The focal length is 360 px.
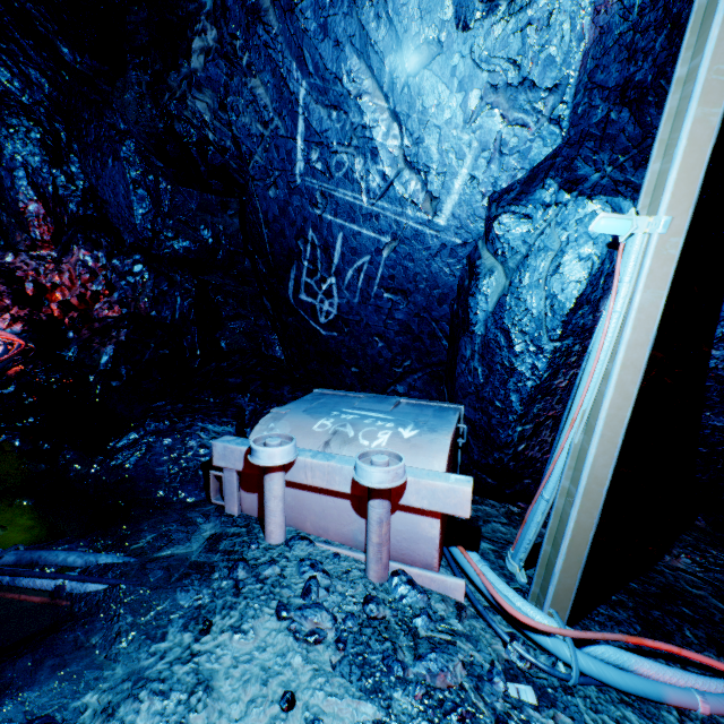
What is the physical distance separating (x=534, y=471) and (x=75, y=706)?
2788mm

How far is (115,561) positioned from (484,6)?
11.6 feet

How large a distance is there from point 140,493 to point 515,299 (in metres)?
2.92

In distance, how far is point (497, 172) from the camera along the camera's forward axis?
236cm

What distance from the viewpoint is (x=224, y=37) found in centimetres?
262

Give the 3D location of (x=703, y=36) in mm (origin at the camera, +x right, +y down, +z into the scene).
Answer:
(1342, -1280, 1425)

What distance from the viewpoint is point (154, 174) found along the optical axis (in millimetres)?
4582

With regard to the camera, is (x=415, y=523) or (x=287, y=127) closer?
(x=415, y=523)

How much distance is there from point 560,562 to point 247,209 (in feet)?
12.0

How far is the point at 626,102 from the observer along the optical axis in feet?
6.64

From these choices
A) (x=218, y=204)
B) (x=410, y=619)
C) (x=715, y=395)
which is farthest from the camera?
(x=218, y=204)

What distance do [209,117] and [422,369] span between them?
2849 millimetres

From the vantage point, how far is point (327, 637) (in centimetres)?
157

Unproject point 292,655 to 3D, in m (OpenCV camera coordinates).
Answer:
(-0.28, 1.18, 1.46)

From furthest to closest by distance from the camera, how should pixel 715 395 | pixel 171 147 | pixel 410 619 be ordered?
pixel 171 147, pixel 715 395, pixel 410 619

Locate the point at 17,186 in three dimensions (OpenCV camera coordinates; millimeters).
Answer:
(-4929, -2517, 5180)

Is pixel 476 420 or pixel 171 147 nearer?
pixel 476 420

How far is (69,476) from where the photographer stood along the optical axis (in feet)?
8.92

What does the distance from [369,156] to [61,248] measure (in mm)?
5462

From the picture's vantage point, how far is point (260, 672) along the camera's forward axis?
1.38m

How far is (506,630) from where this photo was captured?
5.76 ft

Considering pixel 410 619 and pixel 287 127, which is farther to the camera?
pixel 287 127

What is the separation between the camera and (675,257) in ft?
4.82
